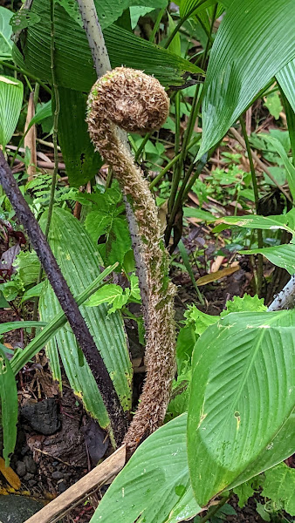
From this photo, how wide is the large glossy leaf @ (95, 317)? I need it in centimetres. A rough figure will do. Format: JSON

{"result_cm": 13}

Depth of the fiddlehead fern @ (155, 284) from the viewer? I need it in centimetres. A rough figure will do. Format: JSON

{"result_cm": 108}

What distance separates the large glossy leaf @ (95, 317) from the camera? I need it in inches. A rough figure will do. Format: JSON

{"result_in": 50}

